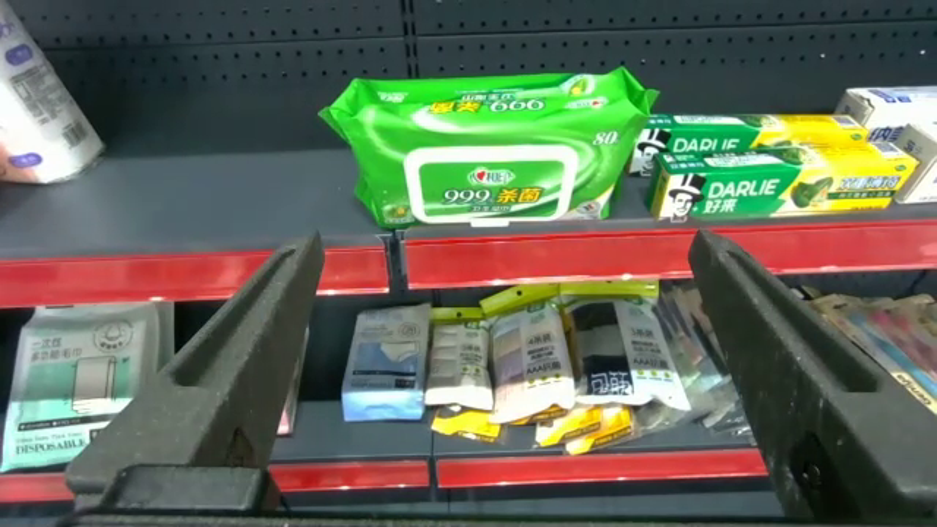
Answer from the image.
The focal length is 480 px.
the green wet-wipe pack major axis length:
7.2 inches
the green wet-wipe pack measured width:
4.0 inches
